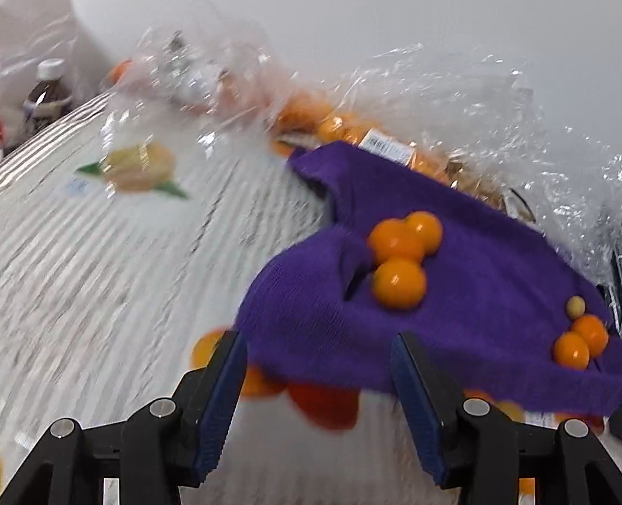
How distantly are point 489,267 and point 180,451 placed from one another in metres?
0.315

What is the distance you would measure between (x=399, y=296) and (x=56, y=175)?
0.802 ft

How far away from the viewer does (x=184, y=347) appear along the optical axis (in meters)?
0.151

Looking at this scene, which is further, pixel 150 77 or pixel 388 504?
pixel 150 77

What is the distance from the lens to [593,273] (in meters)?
0.323

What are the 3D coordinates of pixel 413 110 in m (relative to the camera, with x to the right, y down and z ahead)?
(0.124, -0.173, 0.395)

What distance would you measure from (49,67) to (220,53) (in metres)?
0.191

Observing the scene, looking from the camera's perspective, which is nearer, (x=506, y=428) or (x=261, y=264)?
(x=506, y=428)

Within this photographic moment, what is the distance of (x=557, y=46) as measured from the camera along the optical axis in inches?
14.45

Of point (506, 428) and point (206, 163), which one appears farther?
point (206, 163)

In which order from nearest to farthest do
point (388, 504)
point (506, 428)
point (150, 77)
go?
1. point (506, 428)
2. point (388, 504)
3. point (150, 77)

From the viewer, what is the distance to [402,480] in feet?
0.444

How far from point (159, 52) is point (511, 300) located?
0.379 m

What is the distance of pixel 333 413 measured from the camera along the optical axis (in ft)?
0.502

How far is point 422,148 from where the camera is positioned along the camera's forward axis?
0.387 meters

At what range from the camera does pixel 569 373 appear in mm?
178

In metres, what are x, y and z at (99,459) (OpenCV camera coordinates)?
(-0.050, 0.049, 0.062)

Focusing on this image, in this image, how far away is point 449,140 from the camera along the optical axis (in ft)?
1.321

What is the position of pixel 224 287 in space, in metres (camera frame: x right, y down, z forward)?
(-0.047, 0.019, 0.187)

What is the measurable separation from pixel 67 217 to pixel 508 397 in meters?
0.289

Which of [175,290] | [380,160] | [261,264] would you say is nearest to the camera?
[175,290]

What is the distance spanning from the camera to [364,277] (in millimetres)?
220

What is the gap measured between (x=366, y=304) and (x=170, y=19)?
455 mm
